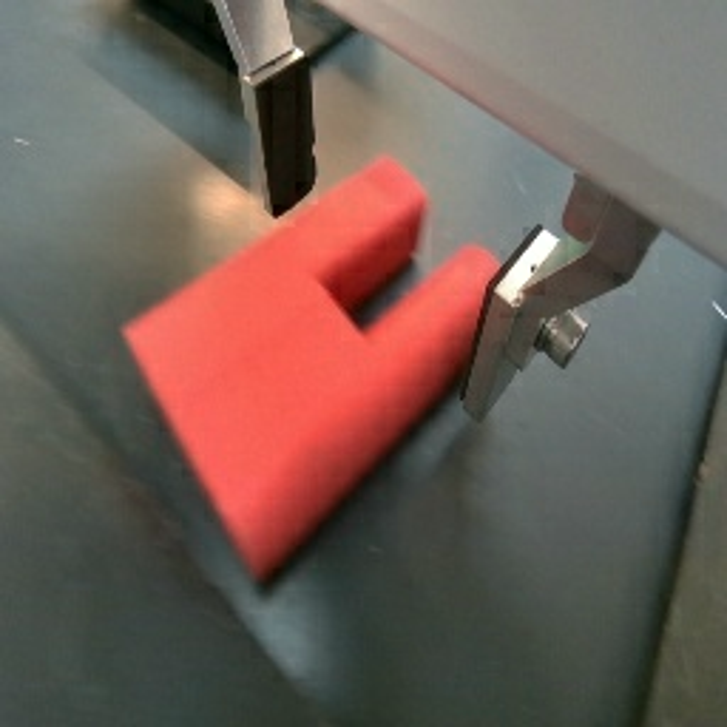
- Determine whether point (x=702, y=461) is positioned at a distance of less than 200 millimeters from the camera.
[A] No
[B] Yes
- B
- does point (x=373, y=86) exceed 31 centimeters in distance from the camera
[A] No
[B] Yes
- A
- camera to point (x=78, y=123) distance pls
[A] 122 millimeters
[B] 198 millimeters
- B
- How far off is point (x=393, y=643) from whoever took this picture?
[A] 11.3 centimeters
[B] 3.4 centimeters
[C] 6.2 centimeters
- A
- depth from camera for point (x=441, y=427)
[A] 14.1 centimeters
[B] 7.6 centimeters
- A
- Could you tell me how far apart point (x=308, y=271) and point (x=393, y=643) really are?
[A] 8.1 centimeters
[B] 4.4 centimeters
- A
